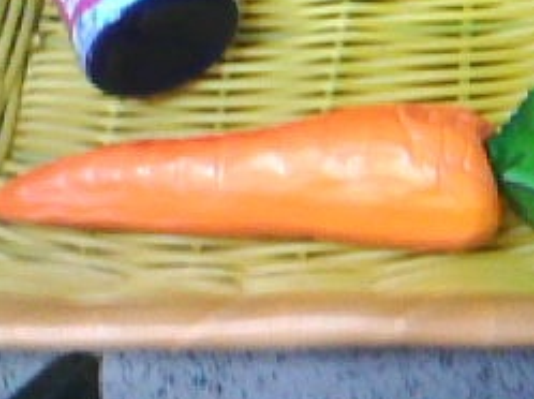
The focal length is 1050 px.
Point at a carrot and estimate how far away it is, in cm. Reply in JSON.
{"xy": [387, 172], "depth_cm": 26.8}
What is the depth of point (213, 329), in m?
0.231
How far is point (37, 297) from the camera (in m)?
0.240
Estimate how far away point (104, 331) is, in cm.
23.1
